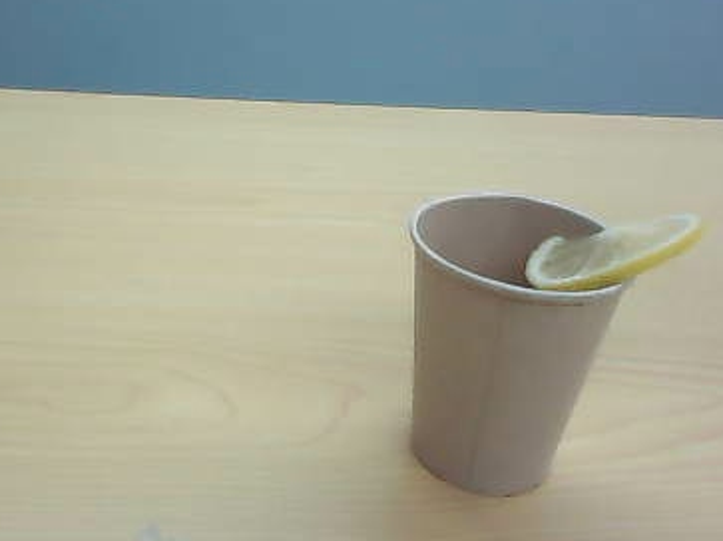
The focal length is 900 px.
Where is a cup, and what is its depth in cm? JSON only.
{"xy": [504, 347], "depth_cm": 29.6}
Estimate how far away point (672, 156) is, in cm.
64.9
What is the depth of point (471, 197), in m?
0.35
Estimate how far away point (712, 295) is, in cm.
47.2
